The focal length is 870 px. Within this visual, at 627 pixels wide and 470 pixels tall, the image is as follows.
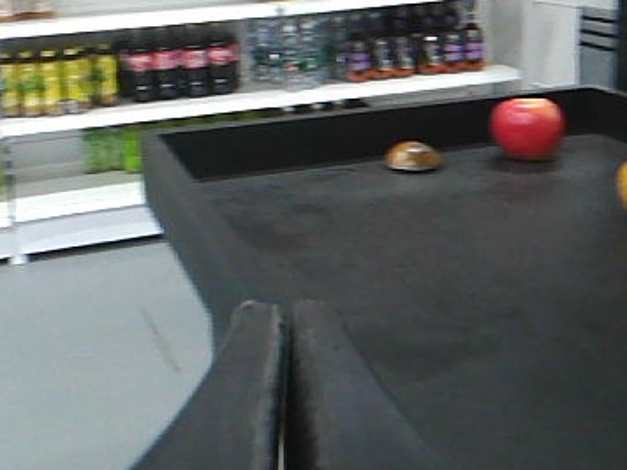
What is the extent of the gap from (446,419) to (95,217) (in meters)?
2.236

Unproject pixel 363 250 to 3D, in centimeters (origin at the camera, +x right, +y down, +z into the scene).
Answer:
(5.3, 1.7, 94.3)

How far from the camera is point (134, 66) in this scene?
2788 mm

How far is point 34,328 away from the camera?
7.521ft

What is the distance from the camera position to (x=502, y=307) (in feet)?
2.666

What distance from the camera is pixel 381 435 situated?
0.086 metres

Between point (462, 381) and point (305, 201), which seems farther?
point (305, 201)

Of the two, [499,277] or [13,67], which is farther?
[13,67]

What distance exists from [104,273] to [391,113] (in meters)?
1.579

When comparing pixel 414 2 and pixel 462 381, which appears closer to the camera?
pixel 462 381

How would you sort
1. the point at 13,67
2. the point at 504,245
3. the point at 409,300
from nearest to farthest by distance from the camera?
1. the point at 409,300
2. the point at 504,245
3. the point at 13,67

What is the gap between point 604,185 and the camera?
112.4 centimetres

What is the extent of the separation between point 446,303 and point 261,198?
364mm

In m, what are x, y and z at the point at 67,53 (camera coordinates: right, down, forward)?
(-0.780, -0.574, 2.701)

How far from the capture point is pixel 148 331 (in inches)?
88.82

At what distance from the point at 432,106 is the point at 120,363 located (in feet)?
3.825

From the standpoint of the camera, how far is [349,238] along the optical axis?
3.199ft

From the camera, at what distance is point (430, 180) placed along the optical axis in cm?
116.3

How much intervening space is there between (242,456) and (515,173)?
3.729 feet

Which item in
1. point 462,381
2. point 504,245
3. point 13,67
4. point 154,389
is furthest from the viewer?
point 13,67

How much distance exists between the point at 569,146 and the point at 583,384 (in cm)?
67.4

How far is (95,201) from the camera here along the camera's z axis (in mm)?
2749

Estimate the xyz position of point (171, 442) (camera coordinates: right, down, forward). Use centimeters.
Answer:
(-1.3, 1.9, 8.4)
